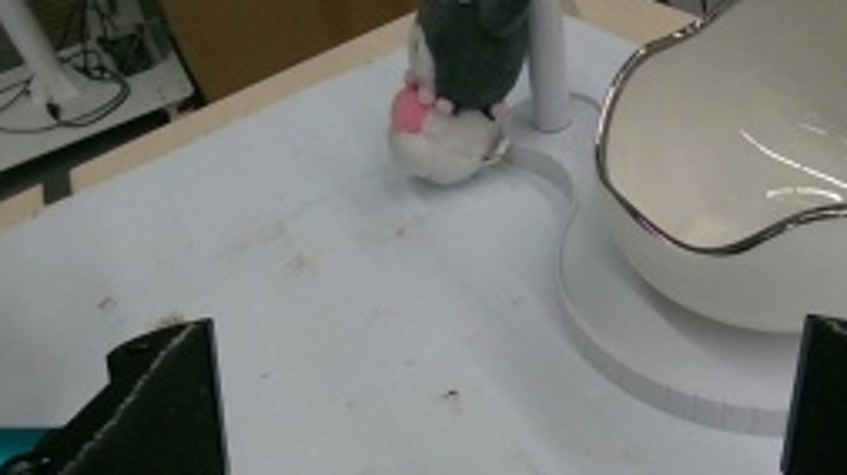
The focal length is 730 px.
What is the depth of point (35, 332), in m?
0.386
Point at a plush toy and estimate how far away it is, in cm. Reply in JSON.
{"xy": [470, 21], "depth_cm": 33.1}
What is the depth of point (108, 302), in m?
0.391
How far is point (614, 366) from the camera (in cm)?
27.8
